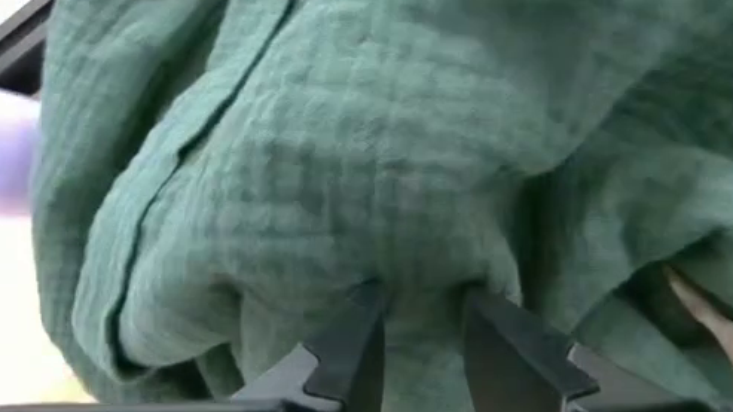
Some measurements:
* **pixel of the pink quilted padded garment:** No pink quilted padded garment visible.
* **pixel of the dark green garment:** (x=418, y=255)
* **camera depth of the point at (x=314, y=323):** 4 in.
